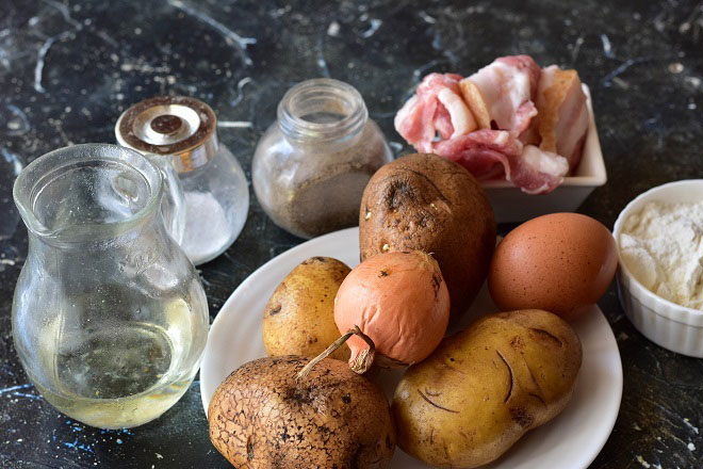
Q1. Jaw opening for the glass jar of ground pepper seen at (317, 158) (cm)?
A1. Just about 8.2 cm.

Q2. the raw potato seen at (486, 388), width
Give it in cm.
A2. Best guess: 5.3 cm.

Q3. Okay, and how long is the raw potato seen at (486, 388) (cm)?
A3. I make the raw potato seen at (486, 388) about 9.0 cm.

Q4. will need to grip the glass pitcher, how wide is it
Give it in cm.
A4. My estimate is 8.2 cm.

Q5. What's the brown egg's width (cm)?
A5. Close to 4.8 cm.

Q6. Let me know the length of the glass pitcher. Give it in cm.
A6. It's 12.7 cm long.

Q7. How long is the glass jar with metal lid seen at (193, 168) please (cm)?
A7. Around 8.3 cm long.

